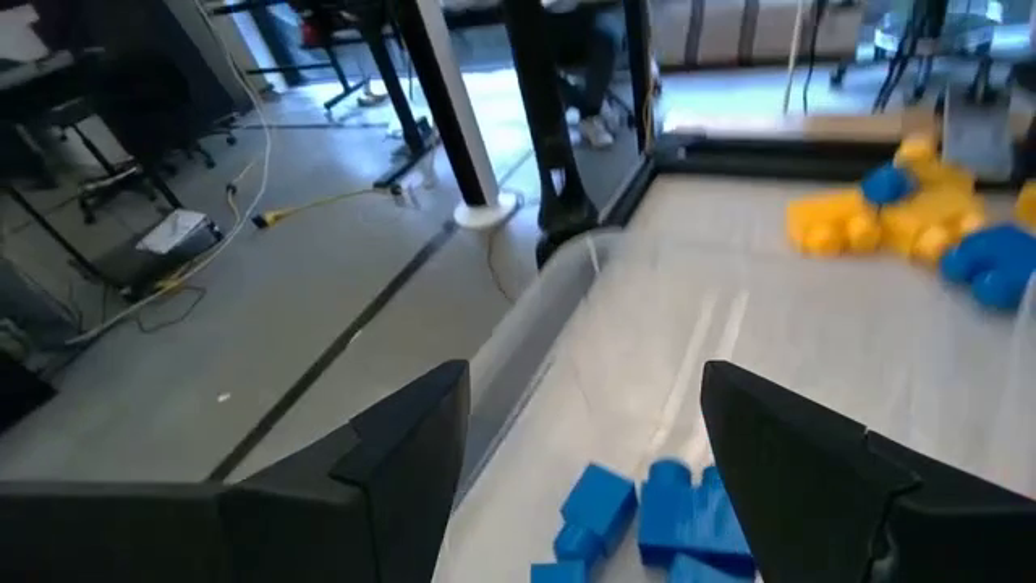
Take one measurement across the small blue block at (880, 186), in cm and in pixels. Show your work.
Real size ≈ 4.3 cm
Edge pixels: (863, 192), (910, 176)
Size in pixels = sqrt((910 - 863)^2 + (192 - 176)^2) = 50 px
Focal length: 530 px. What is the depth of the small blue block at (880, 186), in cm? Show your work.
Distance from the camera = focal length * real size / size in pixels = 530 * 4.3 / 50 = 45.6 cm
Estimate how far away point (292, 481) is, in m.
0.060
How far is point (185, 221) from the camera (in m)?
2.828
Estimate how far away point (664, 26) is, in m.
2.975
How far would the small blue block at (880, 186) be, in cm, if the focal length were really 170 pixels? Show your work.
Distance from the camera = focal length * real size / size in pixels = 170 * 4.3 / 50 = 14.6 cm
